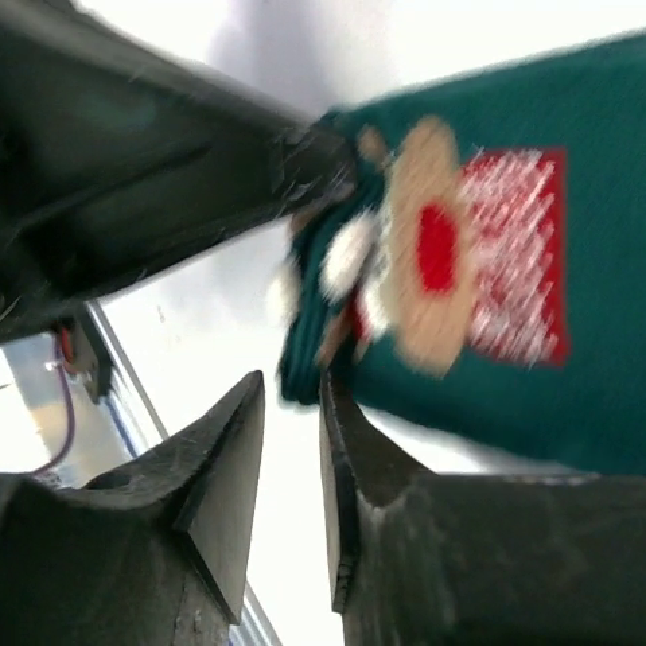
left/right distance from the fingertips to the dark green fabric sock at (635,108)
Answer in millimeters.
60 mm to the right

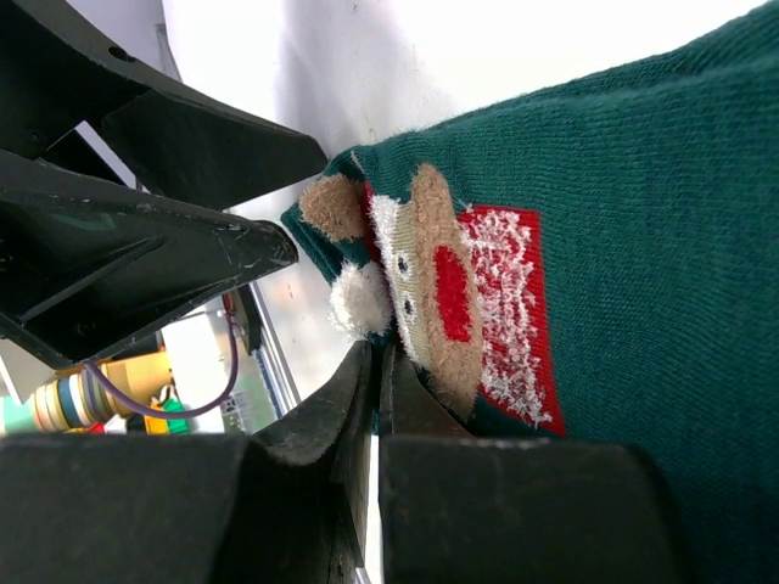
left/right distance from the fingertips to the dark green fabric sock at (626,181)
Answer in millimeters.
33 mm to the right

